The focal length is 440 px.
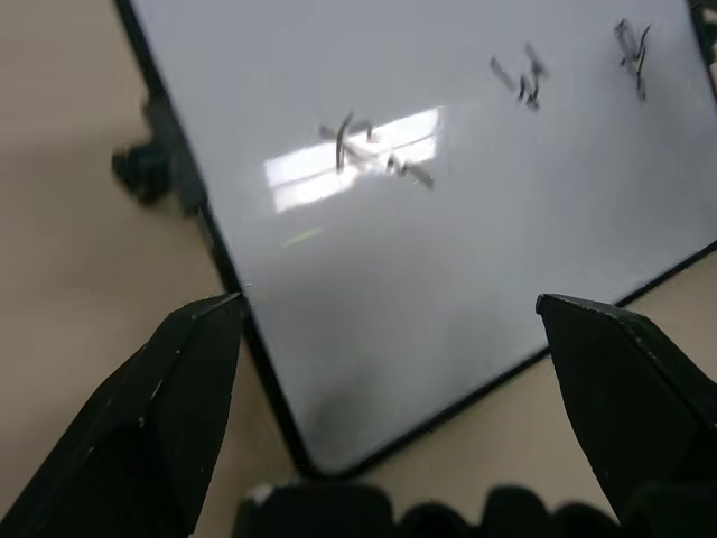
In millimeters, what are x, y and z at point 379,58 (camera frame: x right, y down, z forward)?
(7, -72, 148)

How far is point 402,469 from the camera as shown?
0.14 metres

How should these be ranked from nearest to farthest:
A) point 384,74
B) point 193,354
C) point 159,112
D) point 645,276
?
1. point 193,354
2. point 159,112
3. point 384,74
4. point 645,276

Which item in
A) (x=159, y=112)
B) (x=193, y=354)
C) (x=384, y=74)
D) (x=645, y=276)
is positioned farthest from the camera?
(x=645, y=276)

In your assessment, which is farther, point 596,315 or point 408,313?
point 408,313

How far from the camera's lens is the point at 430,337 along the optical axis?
146mm

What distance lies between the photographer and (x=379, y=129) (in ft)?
0.48

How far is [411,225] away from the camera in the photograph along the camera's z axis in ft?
0.49

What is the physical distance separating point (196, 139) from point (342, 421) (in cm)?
9.2

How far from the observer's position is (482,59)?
6.51 inches

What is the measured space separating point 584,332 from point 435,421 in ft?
0.23

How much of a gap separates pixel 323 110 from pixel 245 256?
0.05 m

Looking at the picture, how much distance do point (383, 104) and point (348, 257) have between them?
53 mm

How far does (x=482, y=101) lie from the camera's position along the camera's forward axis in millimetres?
164

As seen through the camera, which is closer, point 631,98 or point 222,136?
point 222,136

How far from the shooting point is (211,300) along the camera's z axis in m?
0.09

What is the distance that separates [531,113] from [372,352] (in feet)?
0.37

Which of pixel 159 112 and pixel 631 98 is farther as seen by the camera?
pixel 631 98

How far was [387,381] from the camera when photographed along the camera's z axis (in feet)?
0.46

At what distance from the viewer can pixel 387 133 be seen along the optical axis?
148 millimetres

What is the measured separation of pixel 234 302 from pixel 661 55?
0.23 meters

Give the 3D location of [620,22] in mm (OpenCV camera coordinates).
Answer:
(118, -113, 197)

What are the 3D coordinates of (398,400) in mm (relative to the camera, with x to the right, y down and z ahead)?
(13, 41, 140)
